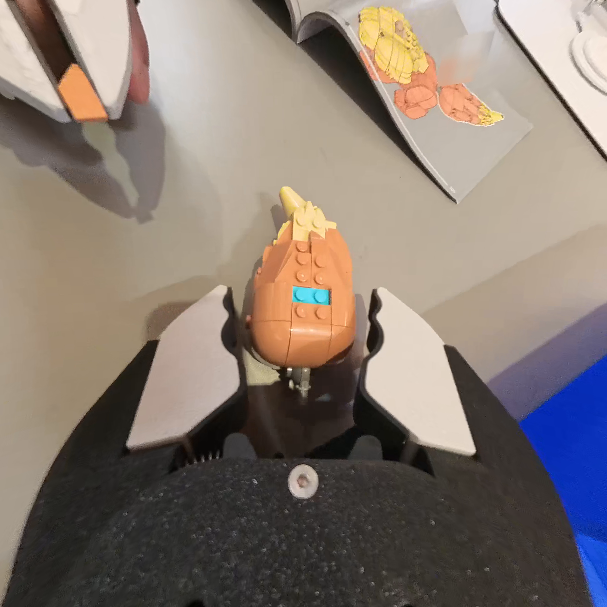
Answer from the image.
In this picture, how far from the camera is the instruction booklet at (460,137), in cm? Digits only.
20.5
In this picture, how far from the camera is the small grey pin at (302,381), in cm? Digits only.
11.1
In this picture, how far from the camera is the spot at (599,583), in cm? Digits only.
9.5
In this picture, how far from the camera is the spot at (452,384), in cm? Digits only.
7.6
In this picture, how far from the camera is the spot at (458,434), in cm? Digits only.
6.3
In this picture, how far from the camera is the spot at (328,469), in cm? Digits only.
5.2
